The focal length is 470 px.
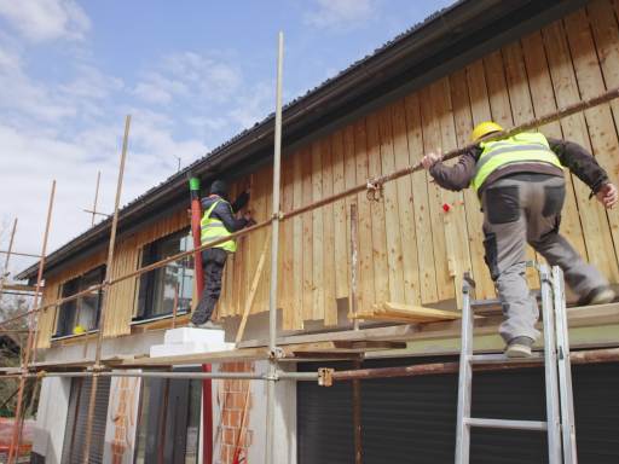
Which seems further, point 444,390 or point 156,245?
point 156,245

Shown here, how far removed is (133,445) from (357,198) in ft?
21.0

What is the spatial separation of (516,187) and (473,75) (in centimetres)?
205

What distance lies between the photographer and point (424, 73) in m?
4.88

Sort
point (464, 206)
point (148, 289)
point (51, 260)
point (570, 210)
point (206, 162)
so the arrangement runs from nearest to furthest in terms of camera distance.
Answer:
point (570, 210), point (464, 206), point (206, 162), point (148, 289), point (51, 260)

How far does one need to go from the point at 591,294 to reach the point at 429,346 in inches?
76.4

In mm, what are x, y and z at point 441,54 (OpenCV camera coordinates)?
(1365, -1823, 4736)

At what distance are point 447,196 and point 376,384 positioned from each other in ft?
7.35

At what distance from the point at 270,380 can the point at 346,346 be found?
0.68 m

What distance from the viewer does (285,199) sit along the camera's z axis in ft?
20.4

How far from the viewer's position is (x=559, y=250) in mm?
3172

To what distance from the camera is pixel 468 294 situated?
9.04ft

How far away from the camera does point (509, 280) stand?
2737 millimetres

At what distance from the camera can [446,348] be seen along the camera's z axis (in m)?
4.48

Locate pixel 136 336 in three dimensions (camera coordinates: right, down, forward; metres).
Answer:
(-3.33, 2.01, 9.18)

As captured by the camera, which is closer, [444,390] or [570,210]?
[570,210]

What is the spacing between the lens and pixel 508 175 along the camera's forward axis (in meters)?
2.92

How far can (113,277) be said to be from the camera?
1020 cm

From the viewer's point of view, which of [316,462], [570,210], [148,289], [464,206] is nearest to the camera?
[570,210]

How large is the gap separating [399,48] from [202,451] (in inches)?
235

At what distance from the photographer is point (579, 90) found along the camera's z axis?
3.70 metres

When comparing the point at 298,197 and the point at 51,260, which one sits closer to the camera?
the point at 298,197

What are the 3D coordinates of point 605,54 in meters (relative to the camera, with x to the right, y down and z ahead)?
(2.38, -1.42, 3.63)
